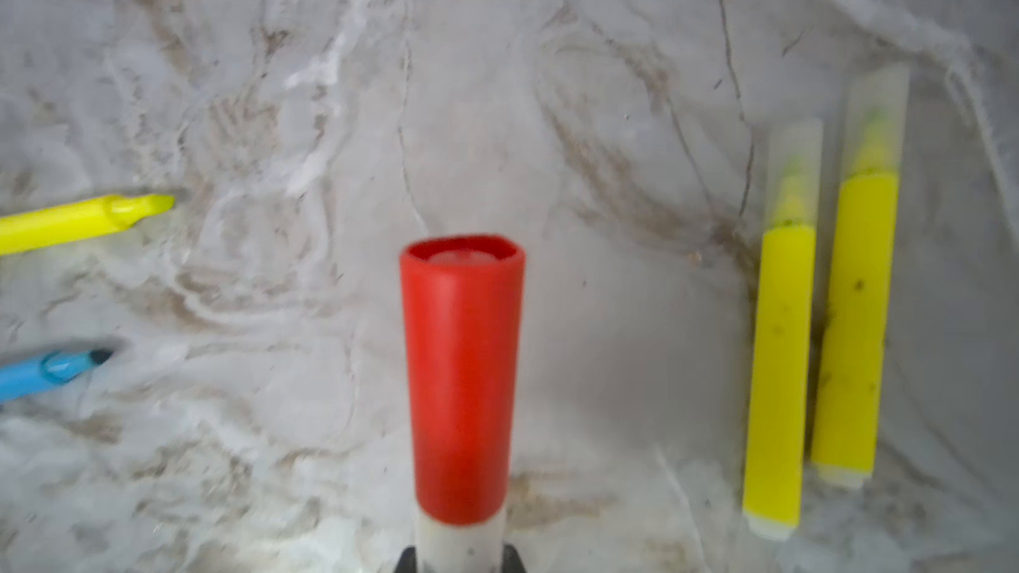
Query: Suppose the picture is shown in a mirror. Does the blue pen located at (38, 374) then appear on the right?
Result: Yes.
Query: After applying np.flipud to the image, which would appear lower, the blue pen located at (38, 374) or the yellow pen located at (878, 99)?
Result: The yellow pen.
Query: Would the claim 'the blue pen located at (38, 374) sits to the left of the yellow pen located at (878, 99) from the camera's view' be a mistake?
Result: No.
